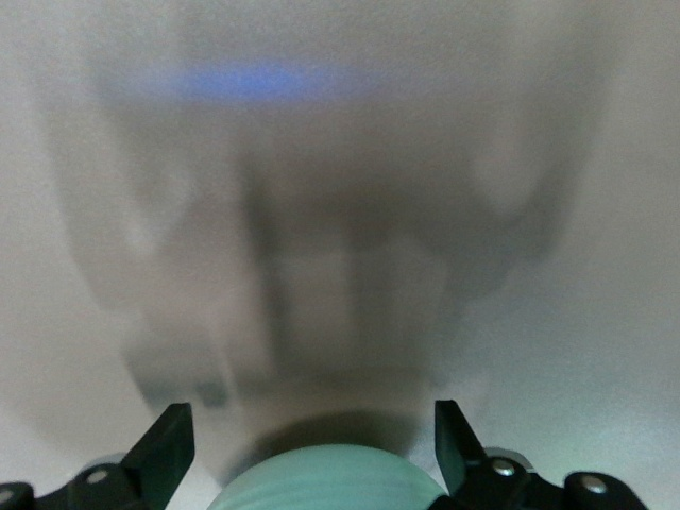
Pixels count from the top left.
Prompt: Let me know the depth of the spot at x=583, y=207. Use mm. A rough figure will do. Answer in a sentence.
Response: The z-distance from the camera to the spot at x=583, y=207 is 135 millimeters.

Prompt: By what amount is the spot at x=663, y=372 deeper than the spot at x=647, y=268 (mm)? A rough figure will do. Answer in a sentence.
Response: The offset in depth of the spot at x=663, y=372 relative to the spot at x=647, y=268 is 33 millimeters.

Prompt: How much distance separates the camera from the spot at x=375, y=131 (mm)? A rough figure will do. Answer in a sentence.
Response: The range from the camera to the spot at x=375, y=131 is 115 millimeters.

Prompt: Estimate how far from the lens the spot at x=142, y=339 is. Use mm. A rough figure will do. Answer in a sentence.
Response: The camera is separated from the spot at x=142, y=339 by 146 millimeters.

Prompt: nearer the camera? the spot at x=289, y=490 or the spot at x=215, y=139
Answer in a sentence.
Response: Between the spot at x=289, y=490 and the spot at x=215, y=139, the one more in the foreground is the spot at x=215, y=139.

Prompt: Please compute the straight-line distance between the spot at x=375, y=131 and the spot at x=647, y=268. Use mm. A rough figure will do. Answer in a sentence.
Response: The distance separating the spot at x=375, y=131 and the spot at x=647, y=268 is roughly 118 millimeters.

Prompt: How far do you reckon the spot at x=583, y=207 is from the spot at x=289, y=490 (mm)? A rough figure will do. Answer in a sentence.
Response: The spot at x=289, y=490 lies at a distance from the spot at x=583, y=207 of about 145 millimeters.

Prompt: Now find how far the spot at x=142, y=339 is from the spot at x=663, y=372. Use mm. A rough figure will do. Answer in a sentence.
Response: The distance of the spot at x=663, y=372 from the spot at x=142, y=339 is about 222 millimeters.

